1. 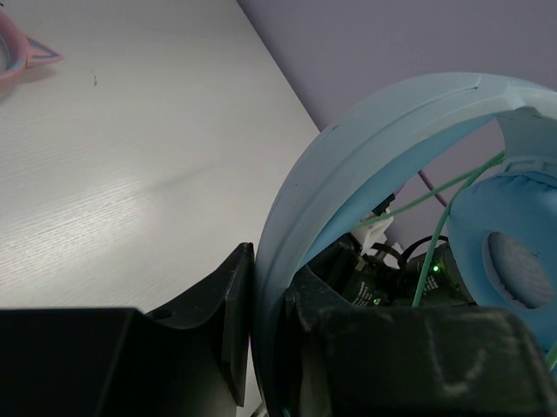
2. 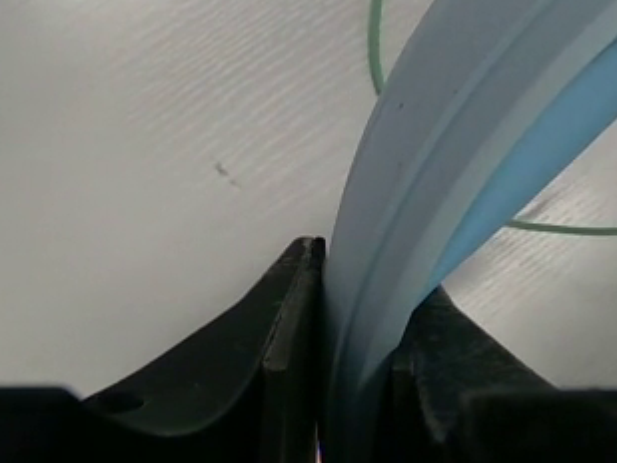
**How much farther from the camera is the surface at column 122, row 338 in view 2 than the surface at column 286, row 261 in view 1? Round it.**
21 centimeters

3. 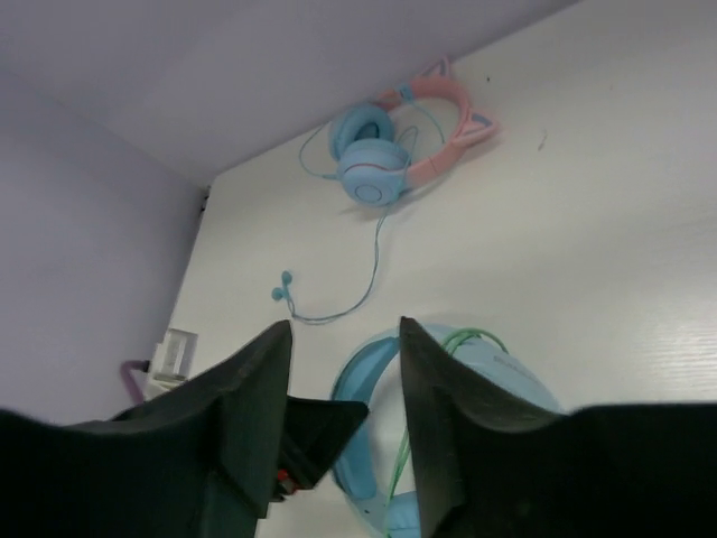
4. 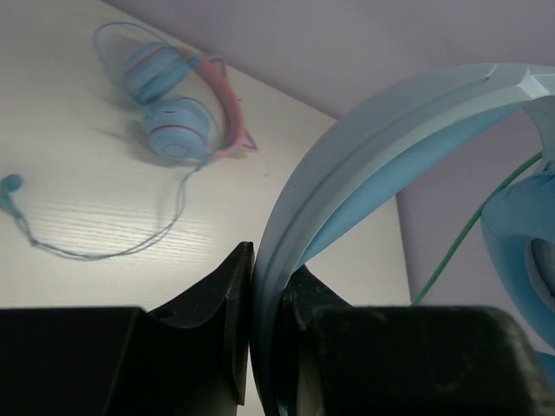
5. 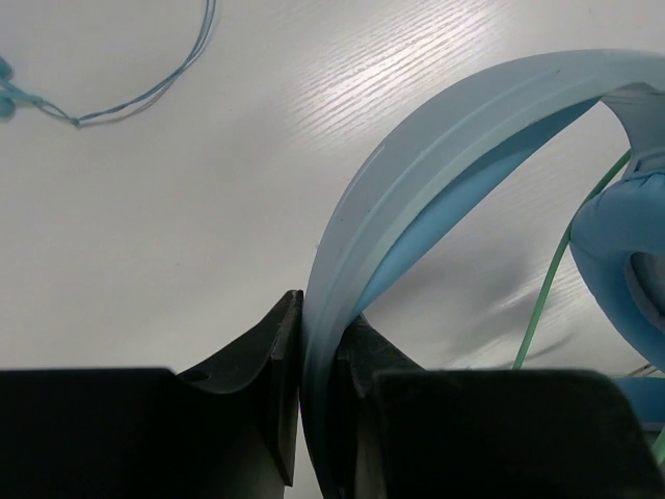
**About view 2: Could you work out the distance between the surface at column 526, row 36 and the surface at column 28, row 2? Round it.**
24 centimeters

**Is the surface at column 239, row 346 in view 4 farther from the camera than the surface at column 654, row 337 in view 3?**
no

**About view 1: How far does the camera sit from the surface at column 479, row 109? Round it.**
9 centimeters

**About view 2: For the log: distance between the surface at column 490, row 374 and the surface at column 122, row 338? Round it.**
24 centimeters

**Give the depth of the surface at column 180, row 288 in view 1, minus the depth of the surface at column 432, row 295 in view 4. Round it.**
-36 centimeters

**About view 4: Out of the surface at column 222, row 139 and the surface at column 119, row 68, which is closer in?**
the surface at column 119, row 68

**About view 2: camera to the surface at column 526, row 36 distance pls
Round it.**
9 centimeters

